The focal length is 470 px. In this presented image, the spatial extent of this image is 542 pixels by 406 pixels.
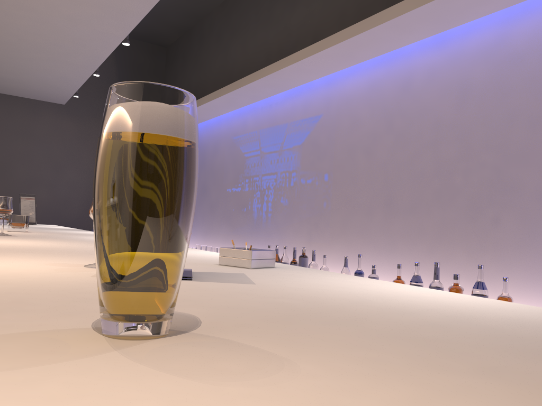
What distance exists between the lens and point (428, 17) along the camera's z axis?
8.65ft

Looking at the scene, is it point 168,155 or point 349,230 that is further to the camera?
point 349,230

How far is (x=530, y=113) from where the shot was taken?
2.48 metres

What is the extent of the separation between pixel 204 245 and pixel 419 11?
3370 mm

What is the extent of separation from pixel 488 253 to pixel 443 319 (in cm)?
217

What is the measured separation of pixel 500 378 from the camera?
40 centimetres

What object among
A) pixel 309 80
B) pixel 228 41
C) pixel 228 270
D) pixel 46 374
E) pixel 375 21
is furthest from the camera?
pixel 228 41

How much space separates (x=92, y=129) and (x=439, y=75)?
5.37m

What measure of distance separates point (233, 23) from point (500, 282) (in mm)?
4309

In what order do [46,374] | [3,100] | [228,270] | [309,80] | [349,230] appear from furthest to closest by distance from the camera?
[3,100], [309,80], [349,230], [228,270], [46,374]

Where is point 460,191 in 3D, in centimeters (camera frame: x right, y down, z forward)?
(113, -7, 279)

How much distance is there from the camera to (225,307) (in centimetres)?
67

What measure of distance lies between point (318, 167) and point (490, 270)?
1.72 metres

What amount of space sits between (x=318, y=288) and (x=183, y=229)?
54cm

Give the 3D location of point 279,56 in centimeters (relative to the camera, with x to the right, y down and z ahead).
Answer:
(8, -145, 464)

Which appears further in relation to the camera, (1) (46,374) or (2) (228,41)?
(2) (228,41)

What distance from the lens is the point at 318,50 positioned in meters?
3.25

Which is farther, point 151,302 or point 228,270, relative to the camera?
point 228,270

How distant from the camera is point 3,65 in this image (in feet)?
14.6

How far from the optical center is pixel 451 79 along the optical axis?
2.91 m

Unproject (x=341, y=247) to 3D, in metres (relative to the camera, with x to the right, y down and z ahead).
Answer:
(0.55, 0.34, 3.63)

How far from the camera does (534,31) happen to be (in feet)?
8.19

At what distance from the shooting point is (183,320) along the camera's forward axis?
56 centimetres
